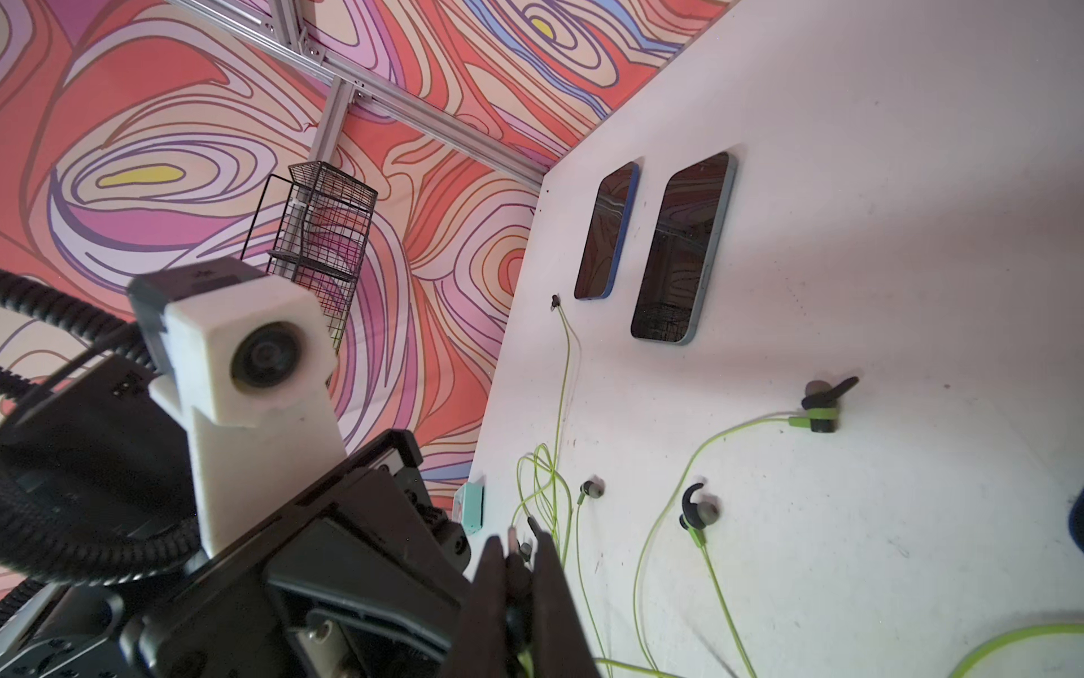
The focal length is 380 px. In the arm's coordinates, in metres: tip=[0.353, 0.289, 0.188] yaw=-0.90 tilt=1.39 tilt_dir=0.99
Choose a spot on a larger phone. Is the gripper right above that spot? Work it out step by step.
Larger phone: pixel (698, 189)
Where the gripper would land: (895, 621)
Gap right in the image ≈ 0.025 m (measured in the arm's xy plane; from this camera angle, the point appears left of the landing spot)
Gap up in the image ≈ 0.281 m
Image right, in the arm's axes = (cos(yaw), sin(yaw)) = (cos(-0.90), sin(-0.90)) = (0.622, -0.783)
Image up, in the arm's axes = (-sin(yaw), cos(yaw)) = (0.783, 0.622)
Move = gap right · image right + gap up · image up = 0.025 · (0.622, -0.783) + 0.281 · (0.783, 0.622) = (0.236, 0.155) m
Target = tip + move = (0.353, 0.289) + (0.236, 0.155) = (0.589, 0.444) m
Distance to move = √(0.236² + 0.155²) = 0.282 m
Lined up (within 0.02 m)? 0.282 ≥ 0.02, so no
